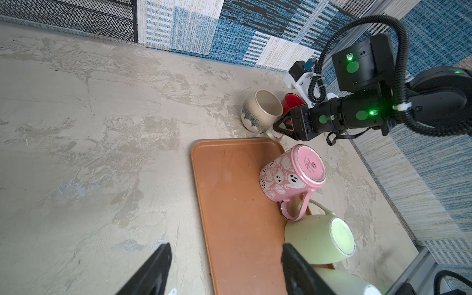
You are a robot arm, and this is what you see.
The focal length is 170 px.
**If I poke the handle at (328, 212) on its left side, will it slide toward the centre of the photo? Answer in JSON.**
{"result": "no"}

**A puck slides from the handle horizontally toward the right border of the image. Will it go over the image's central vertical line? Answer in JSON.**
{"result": "no"}

